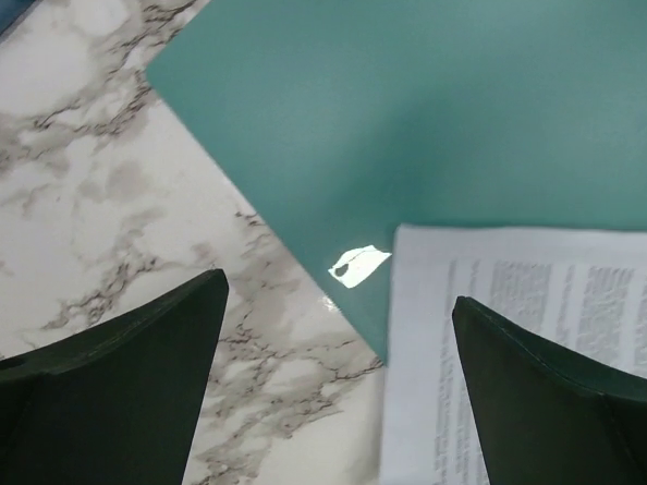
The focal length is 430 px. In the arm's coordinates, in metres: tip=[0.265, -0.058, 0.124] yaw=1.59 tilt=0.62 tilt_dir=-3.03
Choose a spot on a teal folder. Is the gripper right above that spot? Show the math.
Teal folder: at (364, 109)
Spot straight below the gripper: (353, 235)
Offset right in the picture ≈ 0.007 m
Offset up in the picture ≈ 0.072 m
Picture right, in the arm's axes = (cos(yaw), sin(yaw)) = (cos(1.59), sin(1.59)) = (-0.019, 1.000)
Picture up, in the arm's axes = (-sin(yaw), cos(yaw)) = (-1.000, -0.019)
Move = offset right × picture right + offset up × picture up = 0.007 × (-0.019, 1.000) + 0.072 × (-1.000, -0.019) = (-0.072, 0.006) m
Target = tip + move = (0.265, -0.058) + (-0.072, 0.006) = (0.193, -0.052) m
Length of the move = √((-0.072)² + 0.006²) = 0.072 m
Lined up (within 0.02 m)? 0.072 ≥ 0.02, so no
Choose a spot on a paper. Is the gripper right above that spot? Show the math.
Paper: at (608, 294)
Spot straight below the gripper: (353, 235)
Offset right in the picture ≈ 0.157 m
Offset up in the picture ≈ -0.037 m
Picture right, in the arm's axes = (cos(yaw), sin(yaw)) = (cos(1.59), sin(1.59)) = (-0.019, 1.000)
Picture up, in the arm's axes = (-sin(yaw), cos(yaw)) = (-1.000, -0.019)
Move = offset right × picture right + offset up × picture up = 0.157 × (-0.019, 1.000) + (-0.037) × (-1.000, -0.019) = (0.034, 0.158) m
Target = tip + move = (0.265, -0.058) + (0.034, 0.158) = (0.299, 0.100) m
Length of the move = √(0.034² + 0.158²) = 0.162 m
Lined up (within 0.02 m)? 0.162 ≥ 0.02, so no
